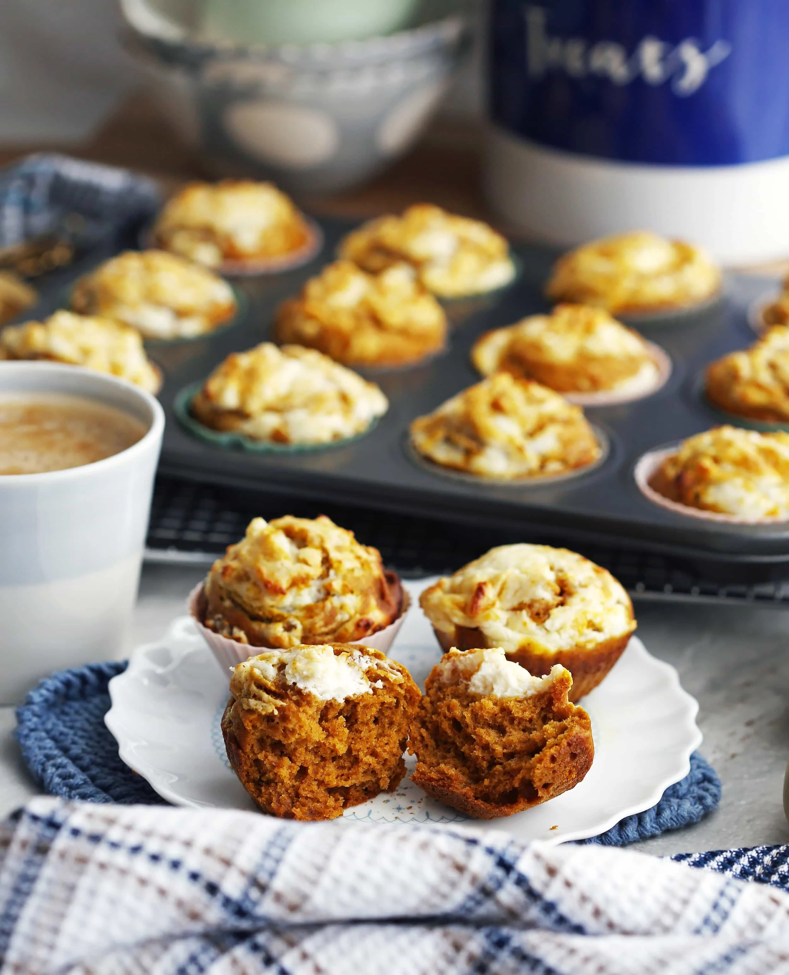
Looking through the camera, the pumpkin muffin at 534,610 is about 0.674 meters away.
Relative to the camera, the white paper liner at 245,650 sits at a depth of 0.673 meters.
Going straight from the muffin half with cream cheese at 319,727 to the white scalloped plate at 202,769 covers 0.050 meters.
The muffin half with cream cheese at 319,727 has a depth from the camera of 0.626 meters.
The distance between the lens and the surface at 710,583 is 0.770 meters.
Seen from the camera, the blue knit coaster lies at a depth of 0.660 meters.
